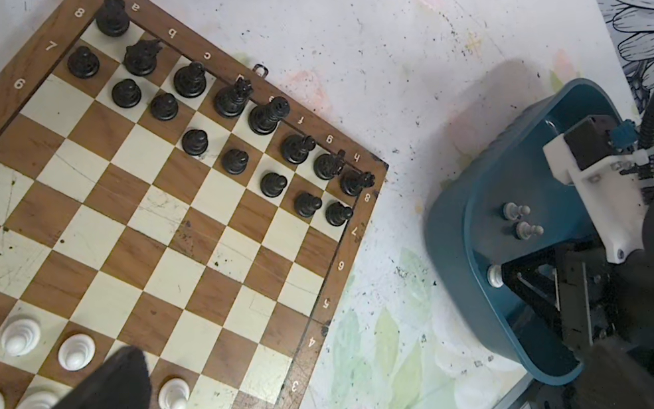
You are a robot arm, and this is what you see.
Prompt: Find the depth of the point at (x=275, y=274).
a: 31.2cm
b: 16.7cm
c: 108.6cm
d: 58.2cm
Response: a

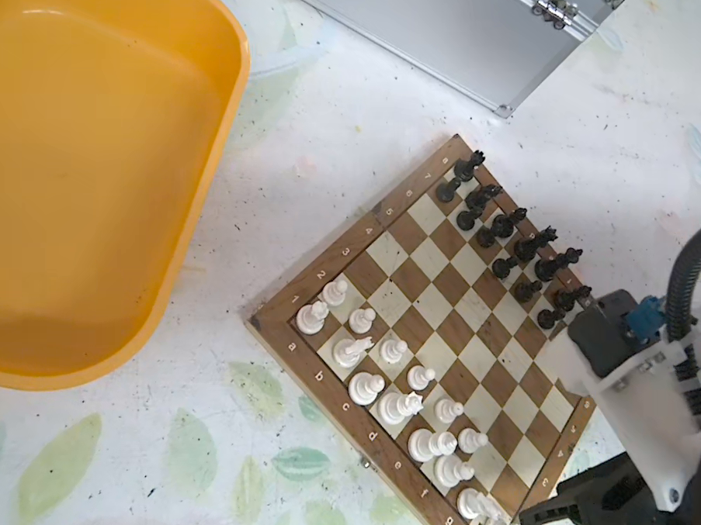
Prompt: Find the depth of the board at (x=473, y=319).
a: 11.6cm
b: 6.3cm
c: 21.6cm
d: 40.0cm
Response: d

